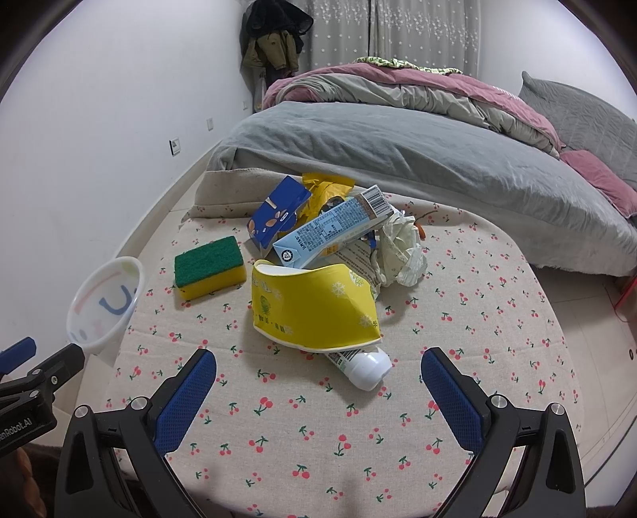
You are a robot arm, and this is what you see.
The distance from the camera to the dark blue box seen at (278, 215) is 11.6 inches.
From the viewpoint of this photo, the grey cover seen at (418, 147) is 14.1 inches away.
Taking depth into account, the cherry-print table seen at (497, 311) and the yellow wrapper seen at (325, 191) are 10.5 inches apart.
The distance from the grey cover seen at (418, 147) to the dark blue box seen at (278, 215) is 10.9 inches.
The light blue carton seen at (330, 233) measures 1.4 inches across.
The distance separating the squashed yellow paper cup seen at (311, 307) and the light blue carton seen at (330, 233) is roughly 2.9 inches.
Of the white tube seen at (364, 368) and the light blue carton seen at (330, 233), the one with the larger depth is the light blue carton.
